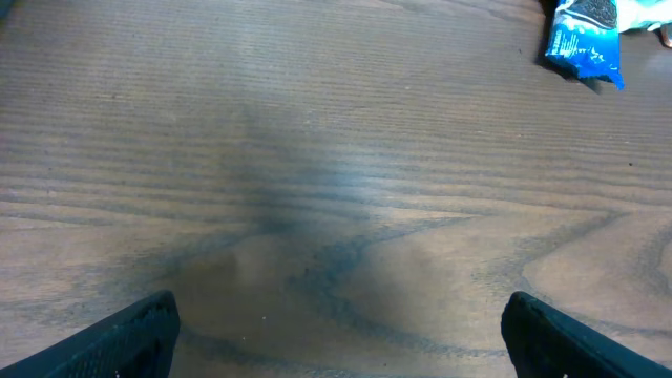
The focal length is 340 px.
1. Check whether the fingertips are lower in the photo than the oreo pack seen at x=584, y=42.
Yes.
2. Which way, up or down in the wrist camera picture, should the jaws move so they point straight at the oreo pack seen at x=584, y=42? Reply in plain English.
To point straight at the oreo pack seen at x=584, y=42, the robot's hand shifts in its camera picture up.
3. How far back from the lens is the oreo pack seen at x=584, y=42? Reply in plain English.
The range from the camera to the oreo pack seen at x=584, y=42 is 26.3 cm.
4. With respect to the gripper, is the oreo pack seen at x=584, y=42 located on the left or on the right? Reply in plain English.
To line up with the oreo pack seen at x=584, y=42, the gripper must shift right.
